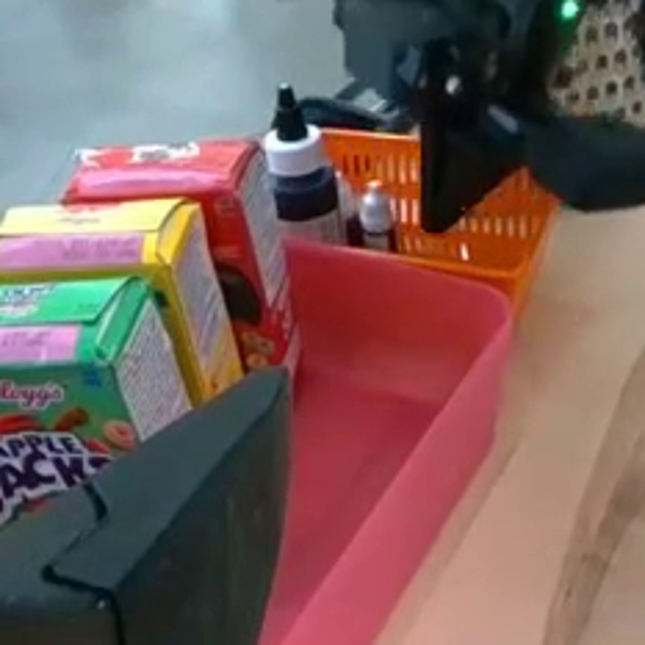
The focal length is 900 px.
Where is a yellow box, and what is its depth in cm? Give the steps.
Pixel: (131, 239)
Edges: (19, 207), (227, 322)
Size in pixels = √((227 − 19)² + (322 − 207)²) = 238 px
Physical size ≈ 8.7 cm
Depth = focal length × physical size / size in pixels = 900 × 8.7 / 238 = 32.9 cm
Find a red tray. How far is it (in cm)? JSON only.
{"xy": [402, 325], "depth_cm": 39.7}
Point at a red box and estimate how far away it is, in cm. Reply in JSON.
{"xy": [211, 173], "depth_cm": 34.5}
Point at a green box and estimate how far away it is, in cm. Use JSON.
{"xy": [31, 369], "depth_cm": 26.6}
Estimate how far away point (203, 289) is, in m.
0.335
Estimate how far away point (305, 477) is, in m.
0.377
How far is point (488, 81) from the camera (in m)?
0.397
